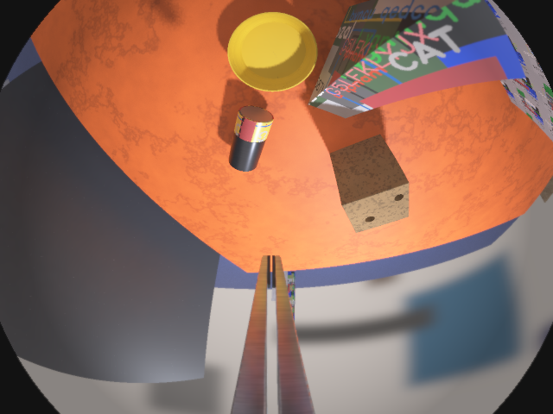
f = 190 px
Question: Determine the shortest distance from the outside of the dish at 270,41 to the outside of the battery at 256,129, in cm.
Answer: 2.5

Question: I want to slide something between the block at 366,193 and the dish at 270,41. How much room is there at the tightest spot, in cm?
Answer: 9.4

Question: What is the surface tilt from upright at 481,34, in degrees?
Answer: 39

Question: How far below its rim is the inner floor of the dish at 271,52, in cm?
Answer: 1.8

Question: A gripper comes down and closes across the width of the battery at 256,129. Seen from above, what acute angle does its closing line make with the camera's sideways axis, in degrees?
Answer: 16

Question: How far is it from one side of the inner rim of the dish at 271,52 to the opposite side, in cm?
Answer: 6.5

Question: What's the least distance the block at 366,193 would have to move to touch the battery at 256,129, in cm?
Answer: 7.5

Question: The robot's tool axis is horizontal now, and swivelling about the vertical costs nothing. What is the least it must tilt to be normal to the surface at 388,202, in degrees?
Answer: 90

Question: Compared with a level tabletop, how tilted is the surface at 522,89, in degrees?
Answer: 90

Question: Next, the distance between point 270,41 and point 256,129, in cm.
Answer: 8.0

